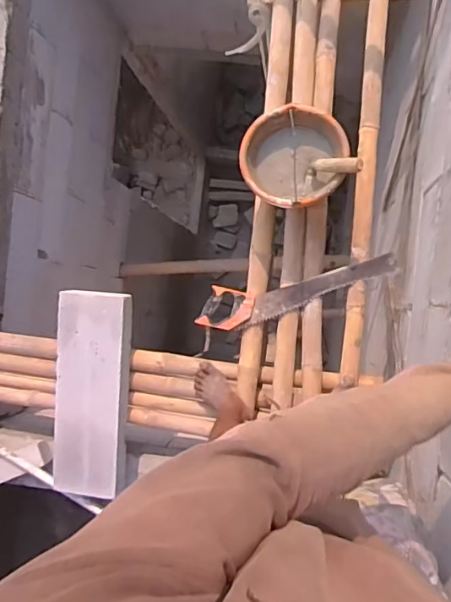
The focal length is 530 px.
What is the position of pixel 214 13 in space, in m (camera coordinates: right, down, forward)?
(-0.047, -1.274, 2.338)

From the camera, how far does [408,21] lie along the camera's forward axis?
1.830 m

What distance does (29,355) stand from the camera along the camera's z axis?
5.472ft

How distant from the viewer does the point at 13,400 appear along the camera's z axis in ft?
5.281

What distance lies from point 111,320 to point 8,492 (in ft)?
2.065

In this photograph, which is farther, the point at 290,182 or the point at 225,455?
the point at 290,182

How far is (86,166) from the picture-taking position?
222.9 centimetres

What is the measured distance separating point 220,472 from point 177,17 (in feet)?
7.764

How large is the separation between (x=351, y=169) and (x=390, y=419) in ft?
2.844

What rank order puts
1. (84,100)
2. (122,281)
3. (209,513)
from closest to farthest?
(209,513)
(84,100)
(122,281)

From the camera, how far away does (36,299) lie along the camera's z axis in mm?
2096

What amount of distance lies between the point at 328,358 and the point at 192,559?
148.6 centimetres

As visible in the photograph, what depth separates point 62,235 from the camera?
2.168 meters

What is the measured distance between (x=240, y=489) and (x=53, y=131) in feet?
6.256

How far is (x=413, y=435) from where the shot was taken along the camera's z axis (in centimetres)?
48.8

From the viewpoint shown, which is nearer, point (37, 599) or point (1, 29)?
point (37, 599)

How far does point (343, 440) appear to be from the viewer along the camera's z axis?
0.467m

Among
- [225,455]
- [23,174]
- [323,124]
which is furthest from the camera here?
[23,174]

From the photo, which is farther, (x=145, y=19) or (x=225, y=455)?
(x=145, y=19)

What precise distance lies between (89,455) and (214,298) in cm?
57.5

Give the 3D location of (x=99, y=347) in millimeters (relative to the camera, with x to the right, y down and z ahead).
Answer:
(-353, 129, 1471)

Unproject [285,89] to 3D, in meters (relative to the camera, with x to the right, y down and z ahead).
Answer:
(0.165, -0.588, 1.468)

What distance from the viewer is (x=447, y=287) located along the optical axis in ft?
3.404
